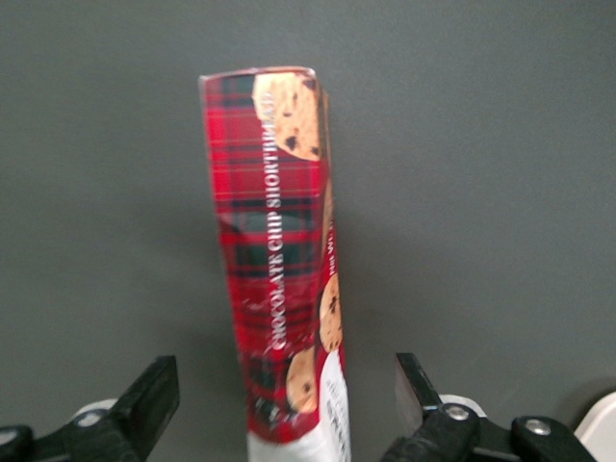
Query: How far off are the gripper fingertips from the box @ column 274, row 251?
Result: 5.2 centimeters
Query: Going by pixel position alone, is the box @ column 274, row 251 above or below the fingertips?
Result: above
